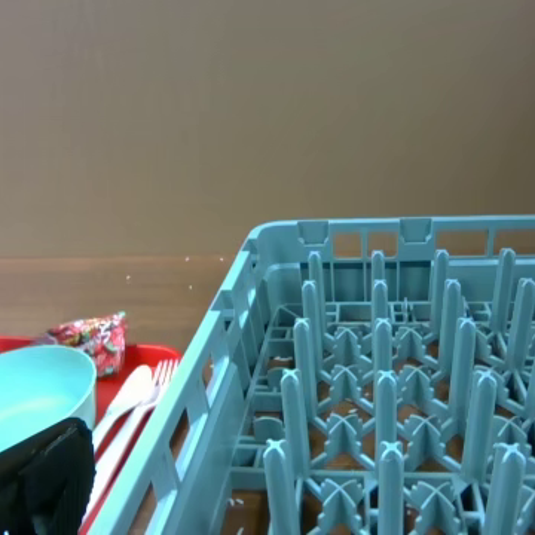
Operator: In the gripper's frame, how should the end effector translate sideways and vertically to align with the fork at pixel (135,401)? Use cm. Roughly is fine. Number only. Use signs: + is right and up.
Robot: (-14, -18)
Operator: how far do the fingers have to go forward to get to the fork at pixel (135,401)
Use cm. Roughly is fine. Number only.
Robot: 22
